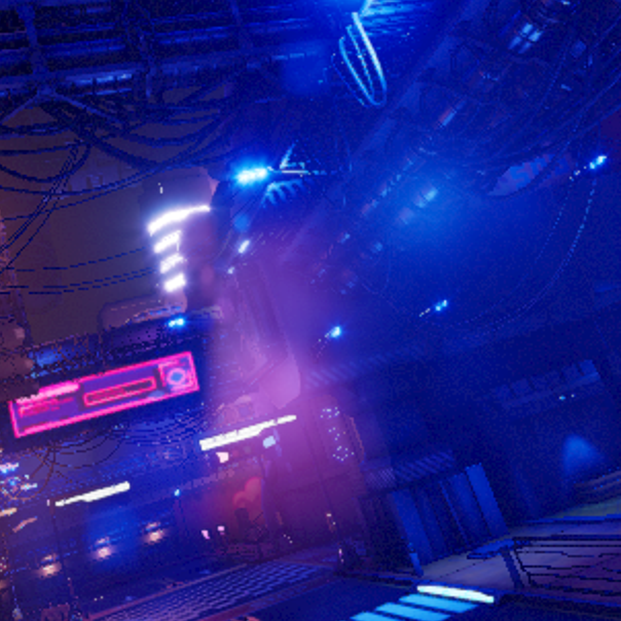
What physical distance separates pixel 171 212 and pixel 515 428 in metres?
55.1

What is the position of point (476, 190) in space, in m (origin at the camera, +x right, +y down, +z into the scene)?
(4.58, -3.49, 19.64)

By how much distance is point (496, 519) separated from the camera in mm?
26673

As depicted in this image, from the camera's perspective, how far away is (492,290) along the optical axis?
31050mm

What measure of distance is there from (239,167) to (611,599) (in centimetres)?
2497

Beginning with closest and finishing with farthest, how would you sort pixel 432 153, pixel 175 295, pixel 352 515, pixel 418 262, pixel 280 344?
pixel 432 153, pixel 280 344, pixel 418 262, pixel 352 515, pixel 175 295

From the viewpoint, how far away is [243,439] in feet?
97.8

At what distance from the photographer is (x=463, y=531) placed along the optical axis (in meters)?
25.8

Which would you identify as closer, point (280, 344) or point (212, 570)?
point (280, 344)

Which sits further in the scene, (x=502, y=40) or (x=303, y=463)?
(x=303, y=463)

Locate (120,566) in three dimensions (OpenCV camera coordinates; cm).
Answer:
(-1712, 2269, 5734)

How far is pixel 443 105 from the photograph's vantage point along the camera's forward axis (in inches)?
668

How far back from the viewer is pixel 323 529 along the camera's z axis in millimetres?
43984

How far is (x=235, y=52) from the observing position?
15630 millimetres

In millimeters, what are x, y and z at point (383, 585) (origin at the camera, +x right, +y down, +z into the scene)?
(2442, 9861, 24753)

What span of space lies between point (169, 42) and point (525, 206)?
2203 centimetres

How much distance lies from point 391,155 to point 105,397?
30102 mm

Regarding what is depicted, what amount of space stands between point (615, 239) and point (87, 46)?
2664cm

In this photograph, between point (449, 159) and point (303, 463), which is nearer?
point (449, 159)

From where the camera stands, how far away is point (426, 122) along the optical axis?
1777 centimetres

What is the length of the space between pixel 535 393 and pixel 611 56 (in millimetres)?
17839

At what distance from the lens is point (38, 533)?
193ft

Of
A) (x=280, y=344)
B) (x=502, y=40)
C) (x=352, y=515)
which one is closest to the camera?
(x=502, y=40)
